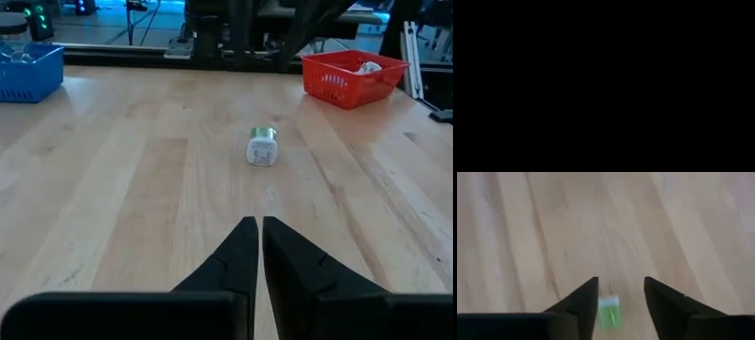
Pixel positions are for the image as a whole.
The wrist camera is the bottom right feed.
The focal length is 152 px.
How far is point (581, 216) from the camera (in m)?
0.231
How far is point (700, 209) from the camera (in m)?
0.234
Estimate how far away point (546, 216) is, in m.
0.230
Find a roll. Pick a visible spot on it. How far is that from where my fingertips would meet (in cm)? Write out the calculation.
Where the fingertips would meet: pixel (621, 282), depth ≈ 10.9 cm
Roll: pixel (608, 311), depth ≈ 20.1 cm
Forward = object depth - fingertip depth = 20.1 - 10.9 = 9.2 cm
Right of the fingertips ≈ -0.8 cm
Down from the fingertips ≈ 5.5 cm
Total distance = sqrt(forward^2 + right^2 + down^2) = sqrt(9.2^2 + (-0.8)^2 + 5.5^2) = 10.7 cm
